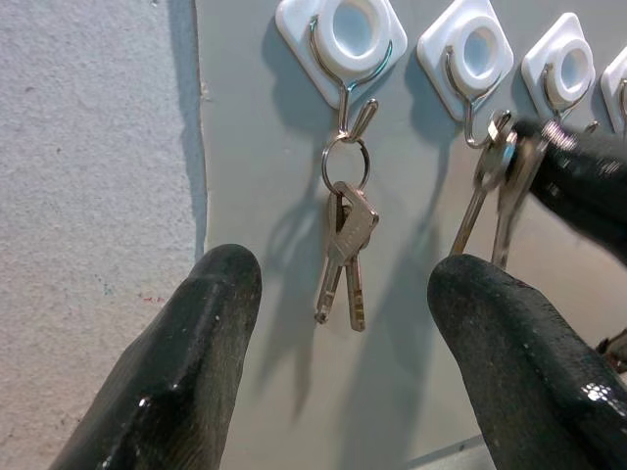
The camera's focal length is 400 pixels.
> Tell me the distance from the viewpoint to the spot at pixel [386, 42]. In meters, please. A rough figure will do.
0.15 meters.
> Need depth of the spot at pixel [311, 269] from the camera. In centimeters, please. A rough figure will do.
About 16 centimeters.
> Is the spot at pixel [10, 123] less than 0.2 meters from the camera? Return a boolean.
True
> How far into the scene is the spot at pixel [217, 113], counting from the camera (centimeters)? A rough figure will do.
Looks like 14 centimeters.
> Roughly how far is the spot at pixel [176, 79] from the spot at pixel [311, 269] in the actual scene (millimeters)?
~84 millimeters
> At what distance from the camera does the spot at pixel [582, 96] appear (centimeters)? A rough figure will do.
About 19 centimeters.
